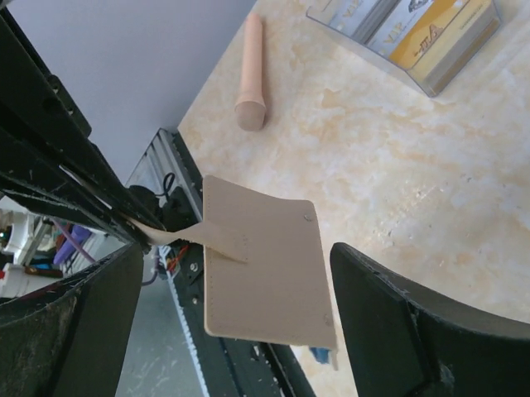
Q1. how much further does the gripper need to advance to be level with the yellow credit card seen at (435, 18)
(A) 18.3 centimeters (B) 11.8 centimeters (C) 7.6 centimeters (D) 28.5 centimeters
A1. (D)

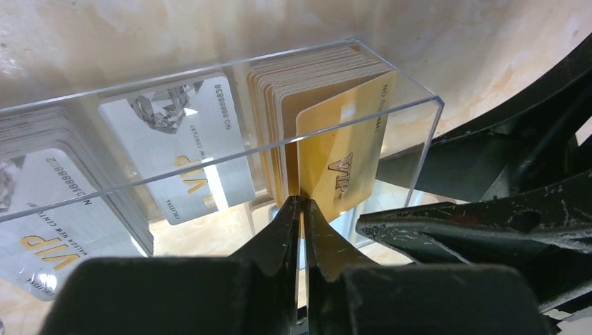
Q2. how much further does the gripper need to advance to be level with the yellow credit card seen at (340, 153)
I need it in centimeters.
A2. 1.2 centimeters

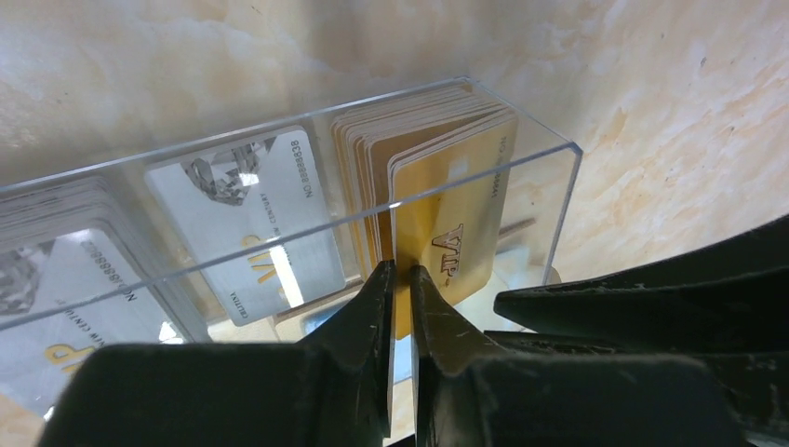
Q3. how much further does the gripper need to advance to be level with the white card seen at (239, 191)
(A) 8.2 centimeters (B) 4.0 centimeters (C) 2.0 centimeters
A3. (C)

